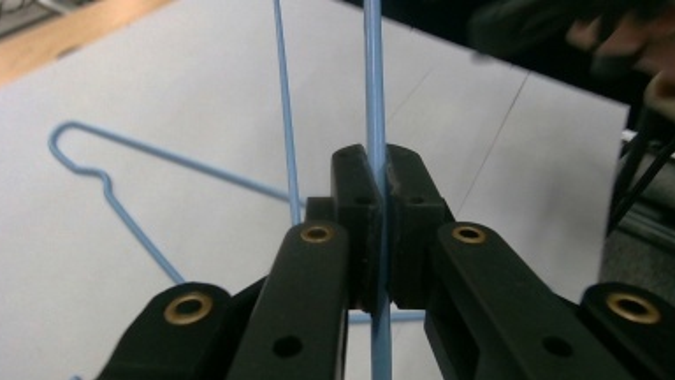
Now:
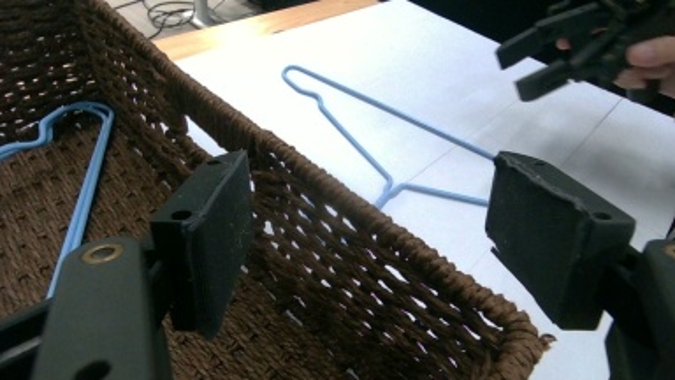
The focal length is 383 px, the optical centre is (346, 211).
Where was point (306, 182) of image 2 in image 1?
out of view
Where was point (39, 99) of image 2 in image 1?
out of view
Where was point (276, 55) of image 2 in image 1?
[45, 108]
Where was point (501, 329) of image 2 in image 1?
out of view
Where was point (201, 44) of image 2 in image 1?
out of view
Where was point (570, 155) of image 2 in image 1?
[472, 189]
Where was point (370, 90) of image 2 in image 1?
[189, 142]
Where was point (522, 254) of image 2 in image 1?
on the gripper
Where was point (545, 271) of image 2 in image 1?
on the gripper
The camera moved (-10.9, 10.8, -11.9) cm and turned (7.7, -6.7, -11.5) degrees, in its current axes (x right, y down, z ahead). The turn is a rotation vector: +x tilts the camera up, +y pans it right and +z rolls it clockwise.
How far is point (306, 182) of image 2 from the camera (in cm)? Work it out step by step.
In image 1: out of view, so can't triangulate
Depth ≈ 17.7 cm
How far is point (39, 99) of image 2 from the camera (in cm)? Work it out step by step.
In image 1: out of view, so can't triangulate
Depth ≈ 30.8 cm
